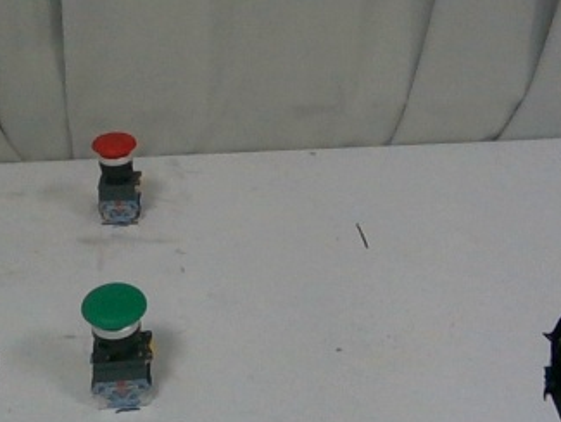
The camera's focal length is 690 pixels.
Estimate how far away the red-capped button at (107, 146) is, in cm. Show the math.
Real span ≈ 3.7 cm
Edges: (92, 146), (135, 146)
Span in the image = 135 − 92 = 43 px
Depth = focal length × real span / span in the image = 690 × 3.7 / 43 = 59.4 cm
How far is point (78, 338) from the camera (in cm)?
48.9
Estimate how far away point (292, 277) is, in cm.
54.2
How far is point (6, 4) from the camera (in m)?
0.604
